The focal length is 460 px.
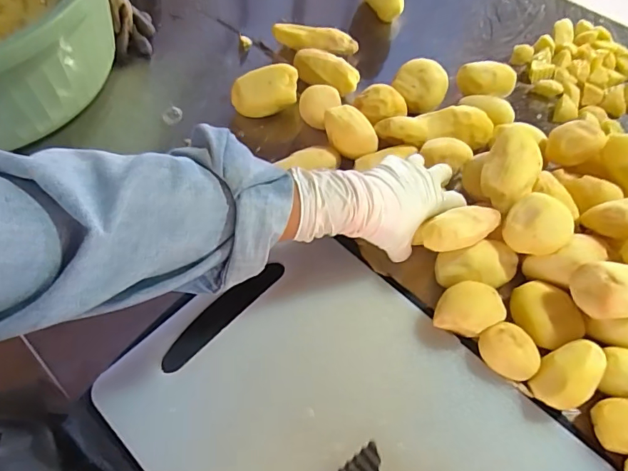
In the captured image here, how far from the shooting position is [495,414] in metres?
0.410

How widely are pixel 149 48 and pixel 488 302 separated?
1.895 feet

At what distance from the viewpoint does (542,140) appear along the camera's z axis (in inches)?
21.32

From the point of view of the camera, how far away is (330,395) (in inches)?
16.63

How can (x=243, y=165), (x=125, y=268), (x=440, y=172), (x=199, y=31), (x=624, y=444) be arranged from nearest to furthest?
(x=125, y=268), (x=243, y=165), (x=624, y=444), (x=440, y=172), (x=199, y=31)

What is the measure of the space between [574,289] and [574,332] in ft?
0.128

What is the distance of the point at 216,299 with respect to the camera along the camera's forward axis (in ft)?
1.551

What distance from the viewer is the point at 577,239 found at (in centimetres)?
44.8

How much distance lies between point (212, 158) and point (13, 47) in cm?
28.0

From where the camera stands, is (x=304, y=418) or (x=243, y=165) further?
(x=304, y=418)

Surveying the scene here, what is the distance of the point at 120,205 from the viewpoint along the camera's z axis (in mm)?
271

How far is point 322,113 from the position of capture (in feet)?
1.899

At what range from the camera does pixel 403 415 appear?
1.337ft

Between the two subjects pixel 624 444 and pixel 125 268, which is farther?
pixel 624 444

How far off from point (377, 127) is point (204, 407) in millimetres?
367

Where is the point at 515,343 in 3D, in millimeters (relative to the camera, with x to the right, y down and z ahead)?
(181, 98, 417)

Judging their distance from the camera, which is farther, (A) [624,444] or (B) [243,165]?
(A) [624,444]

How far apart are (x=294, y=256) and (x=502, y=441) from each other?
0.259m

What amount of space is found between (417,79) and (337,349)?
36.6 cm

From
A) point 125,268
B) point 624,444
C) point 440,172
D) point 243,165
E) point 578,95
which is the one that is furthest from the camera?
point 578,95

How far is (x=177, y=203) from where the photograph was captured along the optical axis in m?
0.305

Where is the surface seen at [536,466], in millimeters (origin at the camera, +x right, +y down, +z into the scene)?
(187, 194, 388)

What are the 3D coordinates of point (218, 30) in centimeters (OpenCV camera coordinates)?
(-15.0, -32.0, 72.6)
